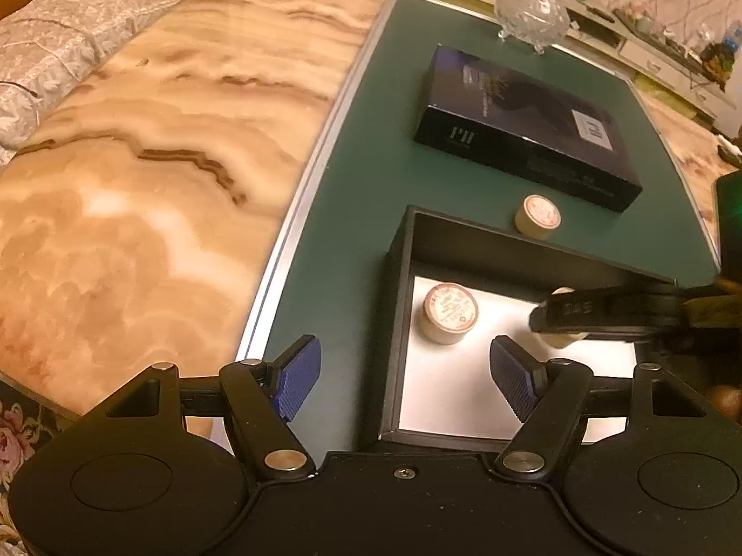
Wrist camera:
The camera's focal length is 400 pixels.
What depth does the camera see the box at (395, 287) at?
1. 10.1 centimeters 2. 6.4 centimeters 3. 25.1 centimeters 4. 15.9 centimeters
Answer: 3. 25.1 centimeters
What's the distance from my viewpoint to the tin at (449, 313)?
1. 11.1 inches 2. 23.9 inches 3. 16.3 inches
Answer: 1. 11.1 inches
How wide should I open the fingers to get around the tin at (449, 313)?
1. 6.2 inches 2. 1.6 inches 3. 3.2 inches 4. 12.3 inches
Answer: 2. 1.6 inches
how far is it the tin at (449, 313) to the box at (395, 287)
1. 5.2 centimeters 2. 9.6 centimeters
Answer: 1. 5.2 centimeters
